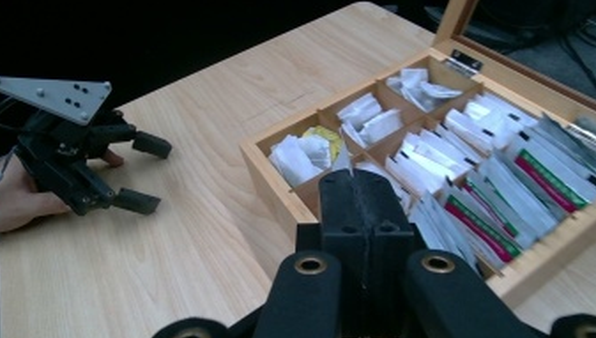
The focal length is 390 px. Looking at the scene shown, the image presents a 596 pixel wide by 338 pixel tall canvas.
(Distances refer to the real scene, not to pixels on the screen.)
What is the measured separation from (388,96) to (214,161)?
20.7cm

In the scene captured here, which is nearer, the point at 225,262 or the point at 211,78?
the point at 225,262

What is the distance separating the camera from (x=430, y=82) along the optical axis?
0.40m

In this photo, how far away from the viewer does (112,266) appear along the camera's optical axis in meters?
0.37

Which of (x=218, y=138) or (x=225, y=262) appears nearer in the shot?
(x=225, y=262)

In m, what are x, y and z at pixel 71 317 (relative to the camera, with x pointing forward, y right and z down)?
(0.344, -0.197, 0.130)

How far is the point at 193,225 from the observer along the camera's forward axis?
1.275 feet

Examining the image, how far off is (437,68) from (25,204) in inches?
17.00

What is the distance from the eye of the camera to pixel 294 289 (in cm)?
6.5

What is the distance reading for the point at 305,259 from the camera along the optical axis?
2.92 inches

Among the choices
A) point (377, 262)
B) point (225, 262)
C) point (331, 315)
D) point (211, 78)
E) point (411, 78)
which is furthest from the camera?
point (211, 78)

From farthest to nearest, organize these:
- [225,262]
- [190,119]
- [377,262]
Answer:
[190,119] > [225,262] > [377,262]

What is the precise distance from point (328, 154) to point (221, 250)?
13.5 centimetres

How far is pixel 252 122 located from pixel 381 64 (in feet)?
0.64

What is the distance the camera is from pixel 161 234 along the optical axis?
389mm

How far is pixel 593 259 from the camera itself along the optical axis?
295 mm

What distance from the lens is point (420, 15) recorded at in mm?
1022

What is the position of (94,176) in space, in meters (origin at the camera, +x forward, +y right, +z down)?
(0.375, -0.193, 0.007)

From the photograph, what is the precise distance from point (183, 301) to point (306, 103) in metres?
0.28

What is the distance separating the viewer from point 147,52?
0.81m

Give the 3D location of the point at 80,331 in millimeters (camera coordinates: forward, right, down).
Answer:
(334, -184, 138)

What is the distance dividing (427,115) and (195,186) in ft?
0.82
